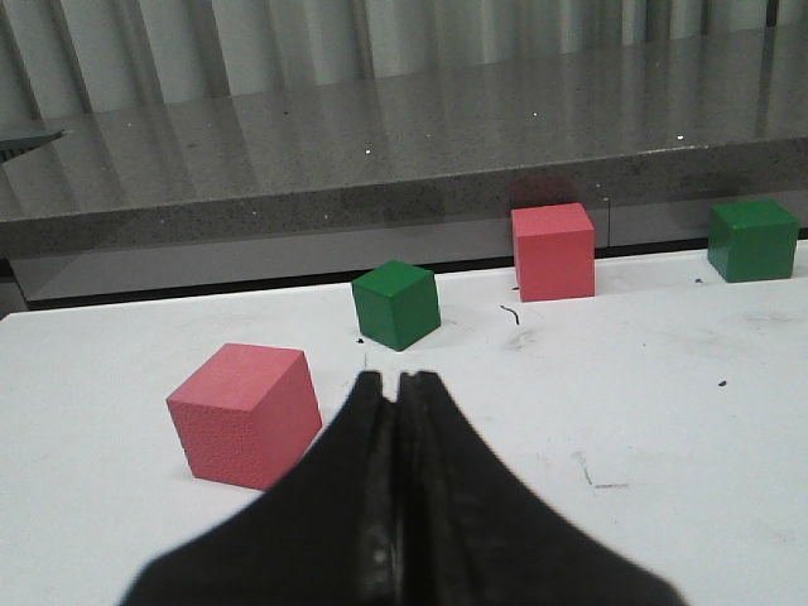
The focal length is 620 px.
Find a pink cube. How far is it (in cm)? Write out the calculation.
Position in the image: (245, 415)
Edge pixels: (180, 438), (313, 394)
Size in pixels = √((313 − 180)² + (438 − 394)²) = 140 px
Real size ≈ 8.1 cm
Distance = focal length × real size ÷ size in pixels = 620 × 8.1 ÷ 140 = 35.9 cm
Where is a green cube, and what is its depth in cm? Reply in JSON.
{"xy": [394, 296], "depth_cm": 46.0}
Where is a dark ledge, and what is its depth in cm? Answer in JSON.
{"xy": [683, 152], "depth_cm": 52.1}
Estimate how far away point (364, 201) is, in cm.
56.8
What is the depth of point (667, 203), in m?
0.546
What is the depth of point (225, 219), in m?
0.589
